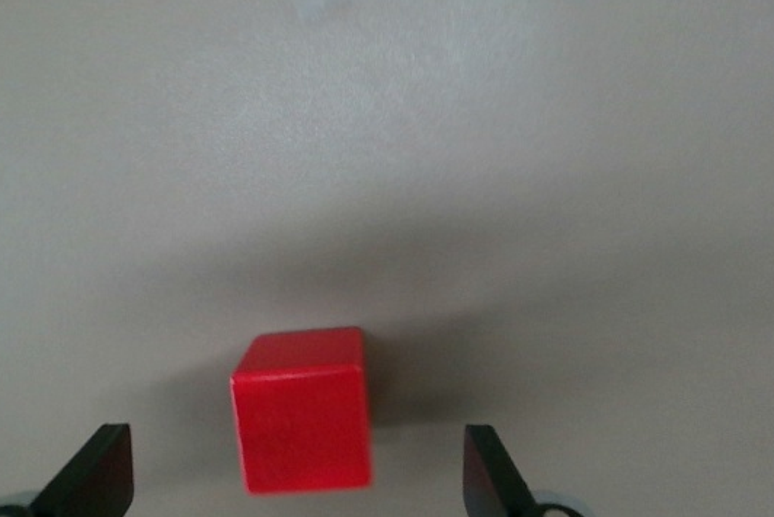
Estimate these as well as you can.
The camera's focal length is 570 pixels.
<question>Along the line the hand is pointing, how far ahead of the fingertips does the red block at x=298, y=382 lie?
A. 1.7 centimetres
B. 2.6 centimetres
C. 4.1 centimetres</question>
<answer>C</answer>
